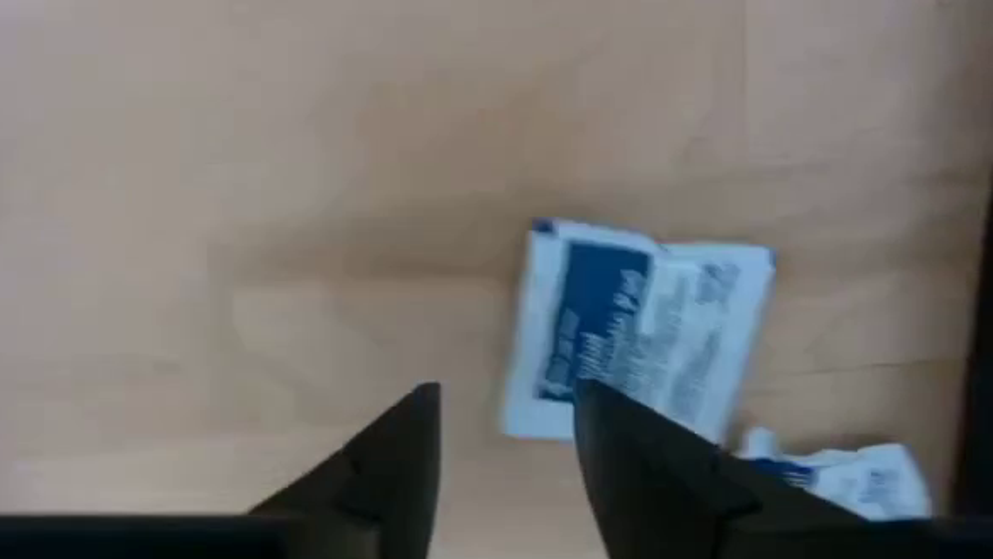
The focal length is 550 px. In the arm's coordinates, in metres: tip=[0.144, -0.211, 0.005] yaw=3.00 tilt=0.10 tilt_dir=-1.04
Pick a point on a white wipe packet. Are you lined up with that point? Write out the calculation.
White wipe packet: pixel (641, 310)
Spot straight below the gripper: (505, 381)
Offset right in the picture ~ 0.028 m
Offset up in the picture ~ 0.017 m
Picture right, in the arm's axes = (cos(yaw), sin(yaw)) = (cos(3.00), sin(3.00)) = (-0.990, 0.141)
Picture up, in the arm's axes = (-sin(yaw), cos(yaw)) = (-0.141, -0.990)
Move = offset right * picture right + offset up * picture up = 0.028 * (-0.990, 0.141) + 0.017 * (-0.141, -0.990) = (-0.030, -0.013) m
Target = tip + move = (0.144, -0.211) + (-0.030, -0.013) = (0.114, -0.224) m
Length of the move = sqrt((-0.030)**2 + (-0.013)**2) = 0.033 m
Lined up (within 0.02 m)? 0.033 >= 0.02, so no
